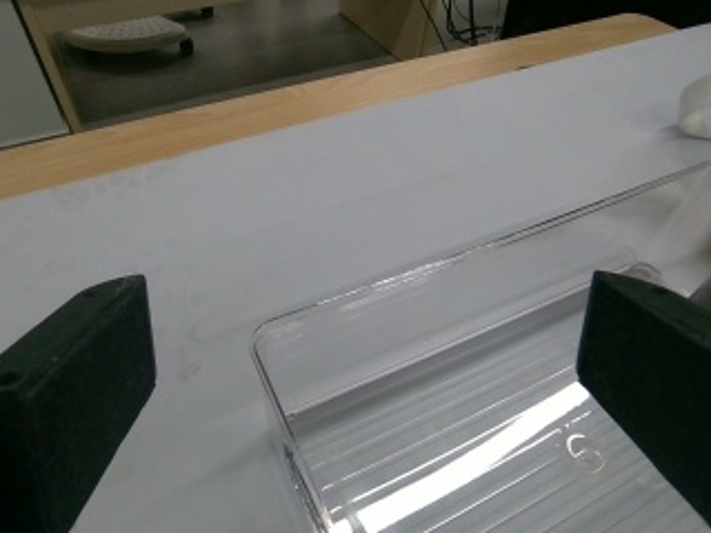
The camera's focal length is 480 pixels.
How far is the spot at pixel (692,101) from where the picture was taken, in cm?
39.6

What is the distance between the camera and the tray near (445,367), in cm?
25.3

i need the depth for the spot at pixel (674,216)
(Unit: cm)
28.3

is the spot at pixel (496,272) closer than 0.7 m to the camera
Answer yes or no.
yes

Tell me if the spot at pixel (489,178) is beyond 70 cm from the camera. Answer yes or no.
no

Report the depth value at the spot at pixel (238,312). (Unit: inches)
10.5

